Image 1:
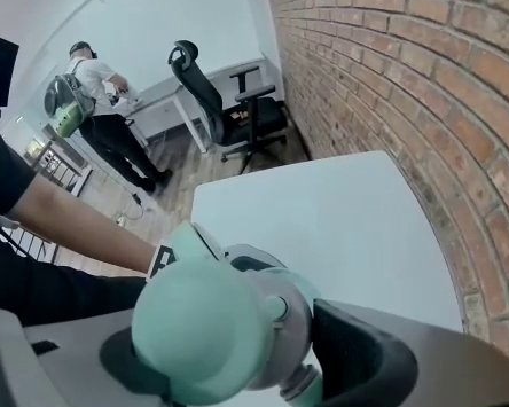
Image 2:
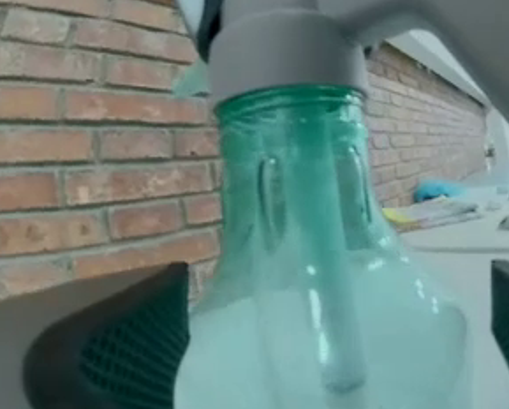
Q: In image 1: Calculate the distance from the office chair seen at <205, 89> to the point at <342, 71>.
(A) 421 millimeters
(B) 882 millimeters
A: (B)
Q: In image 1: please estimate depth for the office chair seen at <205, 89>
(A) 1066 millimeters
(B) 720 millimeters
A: (A)
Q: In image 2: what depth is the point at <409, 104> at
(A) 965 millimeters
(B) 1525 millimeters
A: (A)
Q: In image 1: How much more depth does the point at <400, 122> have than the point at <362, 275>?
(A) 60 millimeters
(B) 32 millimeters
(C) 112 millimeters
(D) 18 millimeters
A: (A)
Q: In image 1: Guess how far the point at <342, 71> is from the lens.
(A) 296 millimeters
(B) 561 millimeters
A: (B)
